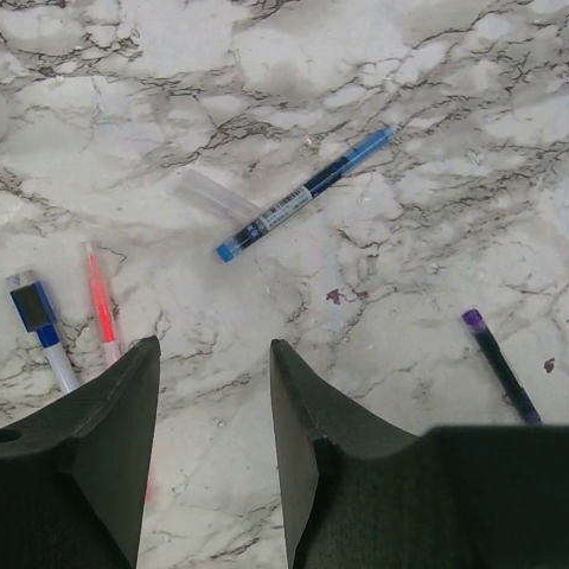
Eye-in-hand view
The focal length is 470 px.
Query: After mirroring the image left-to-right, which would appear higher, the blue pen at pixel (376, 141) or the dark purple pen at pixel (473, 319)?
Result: the blue pen
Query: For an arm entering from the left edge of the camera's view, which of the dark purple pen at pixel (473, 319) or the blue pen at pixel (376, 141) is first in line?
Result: the blue pen
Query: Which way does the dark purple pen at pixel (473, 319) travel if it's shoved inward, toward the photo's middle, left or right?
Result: left
